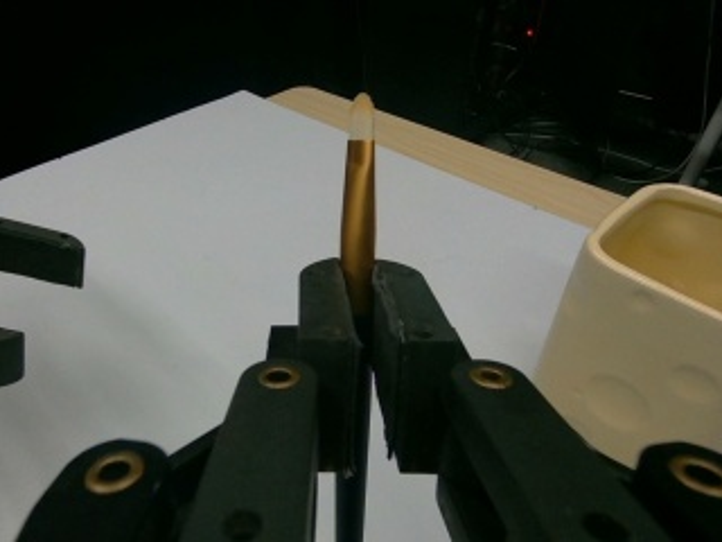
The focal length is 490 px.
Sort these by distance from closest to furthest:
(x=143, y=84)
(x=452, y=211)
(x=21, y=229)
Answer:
(x=21, y=229), (x=452, y=211), (x=143, y=84)

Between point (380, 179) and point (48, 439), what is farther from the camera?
point (380, 179)

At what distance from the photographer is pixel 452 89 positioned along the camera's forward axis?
1582mm

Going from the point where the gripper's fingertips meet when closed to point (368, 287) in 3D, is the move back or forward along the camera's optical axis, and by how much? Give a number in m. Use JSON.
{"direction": "back", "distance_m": 0.026}

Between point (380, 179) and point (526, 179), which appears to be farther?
point (526, 179)

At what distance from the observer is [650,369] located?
0.205 metres

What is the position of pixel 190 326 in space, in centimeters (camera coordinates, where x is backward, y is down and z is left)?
(-31.6, 3.7, 11.3)

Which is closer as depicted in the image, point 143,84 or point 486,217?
point 486,217

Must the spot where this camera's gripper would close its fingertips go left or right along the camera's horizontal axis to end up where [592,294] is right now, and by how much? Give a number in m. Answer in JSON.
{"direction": "right", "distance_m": 0.096}

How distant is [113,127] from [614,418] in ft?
4.130

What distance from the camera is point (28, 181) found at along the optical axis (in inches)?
17.49

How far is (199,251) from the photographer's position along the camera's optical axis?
375 millimetres

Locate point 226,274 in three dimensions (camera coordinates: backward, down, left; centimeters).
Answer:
(-35.6, 0.2, 10.0)

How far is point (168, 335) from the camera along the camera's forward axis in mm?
310

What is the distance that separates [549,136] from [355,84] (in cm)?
76.2

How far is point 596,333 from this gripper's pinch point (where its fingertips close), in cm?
14.5

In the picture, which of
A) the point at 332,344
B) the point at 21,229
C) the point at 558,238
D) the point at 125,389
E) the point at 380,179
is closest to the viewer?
the point at 332,344

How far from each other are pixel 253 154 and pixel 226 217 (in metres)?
0.109

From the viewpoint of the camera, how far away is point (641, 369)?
0.208 m

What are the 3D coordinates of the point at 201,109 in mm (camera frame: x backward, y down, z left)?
(-573, -194, 192)

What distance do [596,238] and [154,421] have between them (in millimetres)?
238

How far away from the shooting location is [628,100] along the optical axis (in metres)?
1.924

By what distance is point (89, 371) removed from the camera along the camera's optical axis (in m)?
0.286

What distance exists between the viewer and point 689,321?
185mm

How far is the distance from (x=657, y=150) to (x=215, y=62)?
1.522 meters

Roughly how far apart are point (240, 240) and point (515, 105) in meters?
1.793

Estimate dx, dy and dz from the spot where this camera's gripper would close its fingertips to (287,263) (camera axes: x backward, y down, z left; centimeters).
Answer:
(-25.3, -1.4, 5.4)
